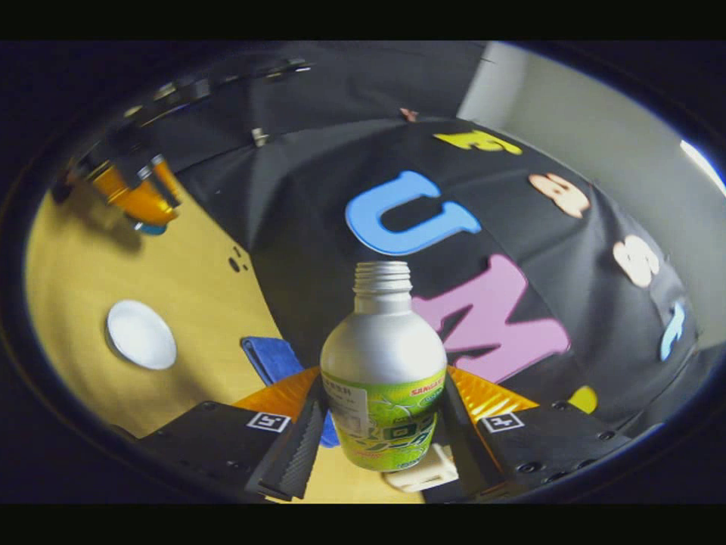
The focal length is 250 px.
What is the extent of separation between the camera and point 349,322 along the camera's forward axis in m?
0.112

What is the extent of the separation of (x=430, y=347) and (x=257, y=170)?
69.6 centimetres

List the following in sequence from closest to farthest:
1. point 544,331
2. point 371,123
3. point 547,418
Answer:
point 547,418, point 544,331, point 371,123

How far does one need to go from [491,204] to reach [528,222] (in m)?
0.131

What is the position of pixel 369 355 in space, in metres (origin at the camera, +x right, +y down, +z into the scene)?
(0.002, 0.040, 0.098)

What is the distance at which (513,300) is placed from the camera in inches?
19.80

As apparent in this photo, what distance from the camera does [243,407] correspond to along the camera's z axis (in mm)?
85

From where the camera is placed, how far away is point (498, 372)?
44.1cm

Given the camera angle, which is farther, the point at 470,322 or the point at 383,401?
the point at 470,322

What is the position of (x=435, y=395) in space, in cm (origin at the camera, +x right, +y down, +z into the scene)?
(3.5, 7.0, 10.1)

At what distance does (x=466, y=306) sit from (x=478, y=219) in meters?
0.284

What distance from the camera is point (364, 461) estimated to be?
0.107 metres

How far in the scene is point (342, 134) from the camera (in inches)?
22.99

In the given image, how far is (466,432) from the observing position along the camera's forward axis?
0.069 meters

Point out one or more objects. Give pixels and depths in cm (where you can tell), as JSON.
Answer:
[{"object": "teacup", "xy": [141, 334]}, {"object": "uncapped bottle", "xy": [383, 355], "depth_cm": 9.7}]

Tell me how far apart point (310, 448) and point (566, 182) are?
3.637ft

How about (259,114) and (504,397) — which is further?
(259,114)

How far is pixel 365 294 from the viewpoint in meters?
0.111
